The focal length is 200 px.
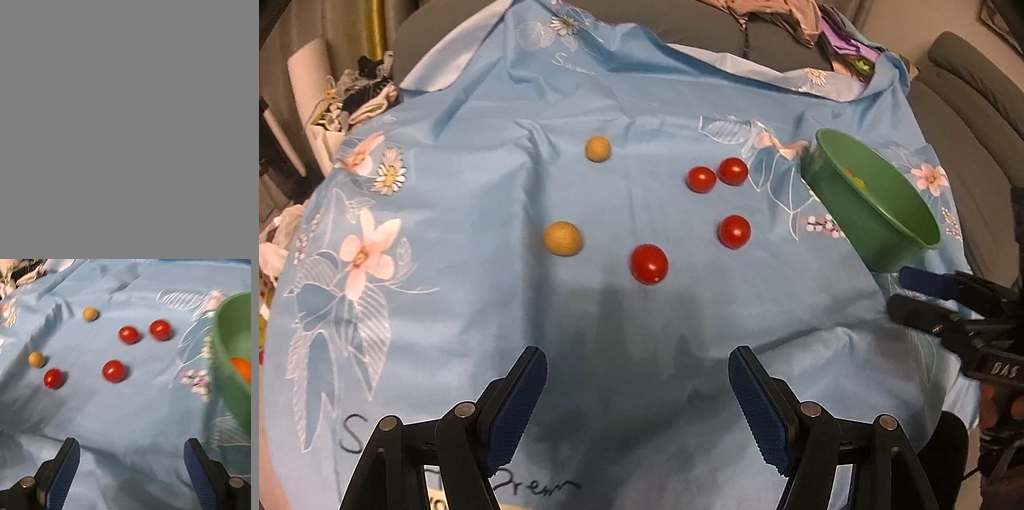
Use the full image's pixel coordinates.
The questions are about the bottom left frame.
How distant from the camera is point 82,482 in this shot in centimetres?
16.2

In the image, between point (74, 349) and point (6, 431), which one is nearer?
point (6, 431)

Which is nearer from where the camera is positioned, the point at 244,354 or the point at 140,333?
the point at 244,354

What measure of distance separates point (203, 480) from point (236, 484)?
17 millimetres

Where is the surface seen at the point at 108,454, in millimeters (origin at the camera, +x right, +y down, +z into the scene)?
(-17, 67, 187)

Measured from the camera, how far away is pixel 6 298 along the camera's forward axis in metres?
0.545

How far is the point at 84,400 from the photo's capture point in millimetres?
243

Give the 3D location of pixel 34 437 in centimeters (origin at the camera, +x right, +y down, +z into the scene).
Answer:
(-10.7, 6.1, 21.6)

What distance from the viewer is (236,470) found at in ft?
0.495

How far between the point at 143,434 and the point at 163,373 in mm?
83

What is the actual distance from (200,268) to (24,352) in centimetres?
44.5

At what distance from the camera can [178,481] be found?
0.131 m

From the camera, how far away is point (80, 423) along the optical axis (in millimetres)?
222

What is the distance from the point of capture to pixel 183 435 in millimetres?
160

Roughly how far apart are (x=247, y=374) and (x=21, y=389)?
0.971ft

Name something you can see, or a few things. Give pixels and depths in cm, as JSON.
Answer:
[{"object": "tomatoes", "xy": [114, 371], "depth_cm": 23.8}]

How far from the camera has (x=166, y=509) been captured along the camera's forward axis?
0.119 m

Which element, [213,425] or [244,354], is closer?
[213,425]
